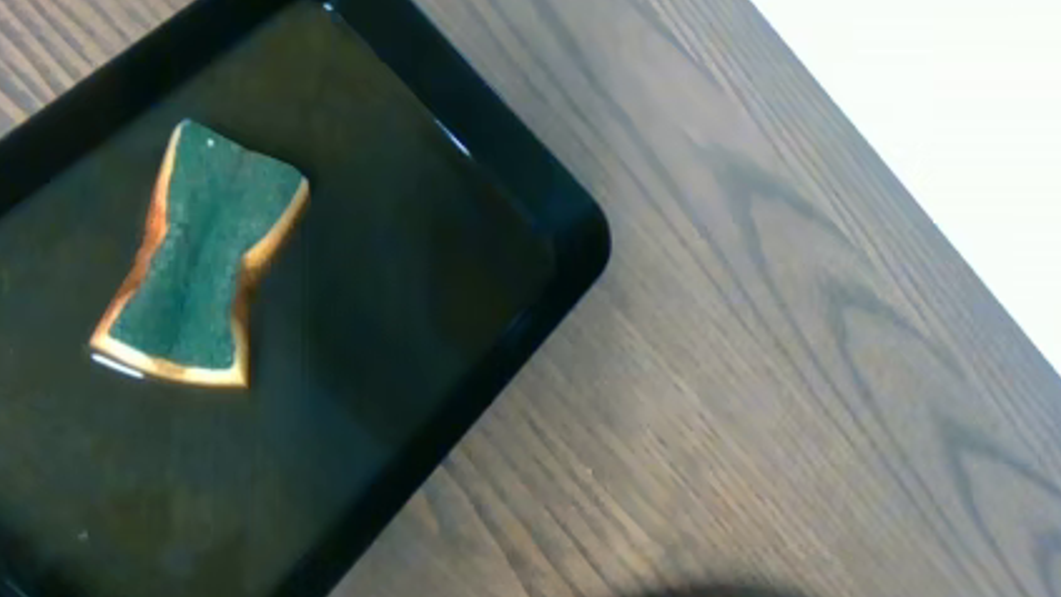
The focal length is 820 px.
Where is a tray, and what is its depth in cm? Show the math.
Location: (86, 490)
Edge pixels: (4, 140), (409, 496)
Size in the image = √((409 − 4)² + (496 − 140)²) = 539 px
Physical size ≈ 19.6 cm
Distance from the camera = focal length × physical size / size in the image = 820 × 19.6 / 539 = 29.8 cm
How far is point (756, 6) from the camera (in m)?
0.467
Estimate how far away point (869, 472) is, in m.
0.437
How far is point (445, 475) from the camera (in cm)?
34.9
